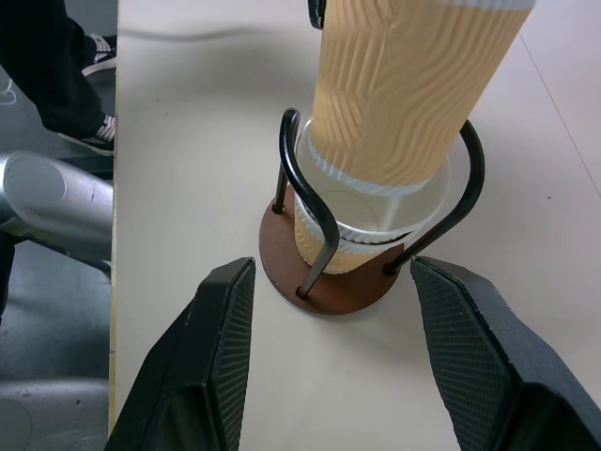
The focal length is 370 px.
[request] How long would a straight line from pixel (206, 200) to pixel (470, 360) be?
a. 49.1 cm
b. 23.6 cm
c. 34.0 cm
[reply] b
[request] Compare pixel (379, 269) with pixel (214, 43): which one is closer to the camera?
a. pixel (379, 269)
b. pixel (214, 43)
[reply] a
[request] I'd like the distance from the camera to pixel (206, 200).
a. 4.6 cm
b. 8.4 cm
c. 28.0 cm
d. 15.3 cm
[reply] c
